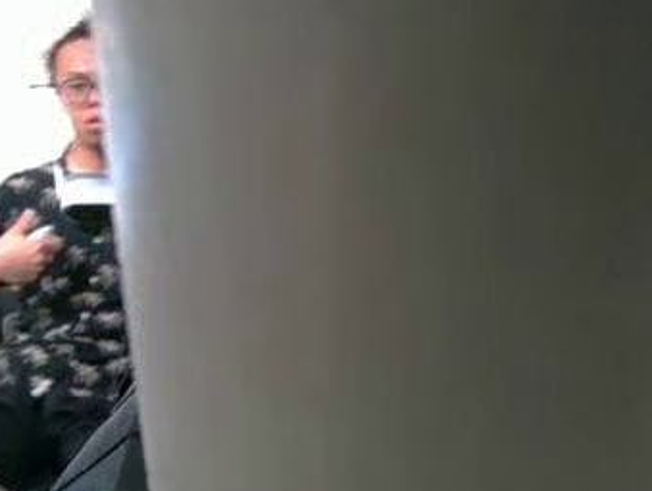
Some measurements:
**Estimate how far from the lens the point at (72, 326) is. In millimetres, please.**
1265mm

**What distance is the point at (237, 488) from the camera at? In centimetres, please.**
5.6cm

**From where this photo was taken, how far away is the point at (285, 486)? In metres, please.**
0.054m

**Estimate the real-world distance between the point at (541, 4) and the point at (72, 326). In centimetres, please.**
130.7cm

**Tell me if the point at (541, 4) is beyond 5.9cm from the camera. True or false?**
False

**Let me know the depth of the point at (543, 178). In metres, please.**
0.042m

